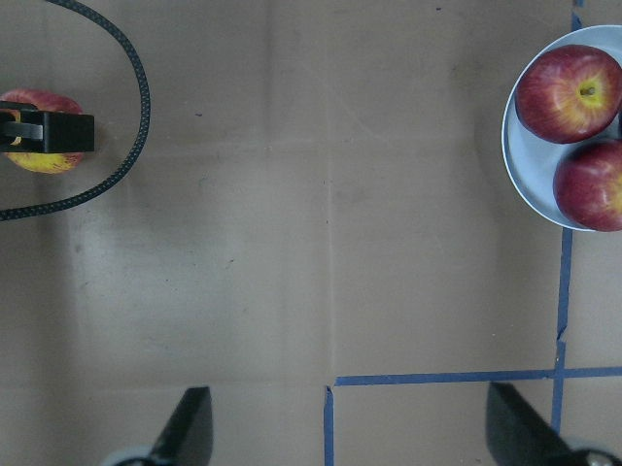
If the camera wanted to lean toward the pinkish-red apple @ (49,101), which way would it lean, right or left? left
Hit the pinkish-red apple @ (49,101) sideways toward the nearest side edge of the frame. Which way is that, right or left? left
